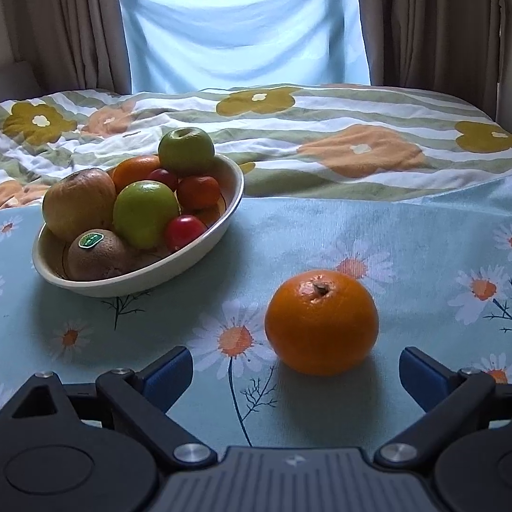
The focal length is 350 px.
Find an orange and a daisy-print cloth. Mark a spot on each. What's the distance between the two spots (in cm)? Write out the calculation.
Orange: pixel (322, 316), depth ≈ 16.9 cm
Daisy-print cloth: pixel (471, 276), depth ≈ 23.8 cm
Offset across the image ≈ 12.0 cm
Depth offset = 23.8 − 16.9 = 6.9 cm
Distance = √(offset across the image² + depth offset²) = √(12.0² + 6.9²) = 13.8 cm
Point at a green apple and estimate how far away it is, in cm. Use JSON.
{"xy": [146, 206], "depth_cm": 25.0}
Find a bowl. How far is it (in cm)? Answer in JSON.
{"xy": [49, 248], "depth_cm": 26.1}
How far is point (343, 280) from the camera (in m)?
0.183
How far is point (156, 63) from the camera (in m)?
1.397
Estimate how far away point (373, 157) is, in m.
0.732
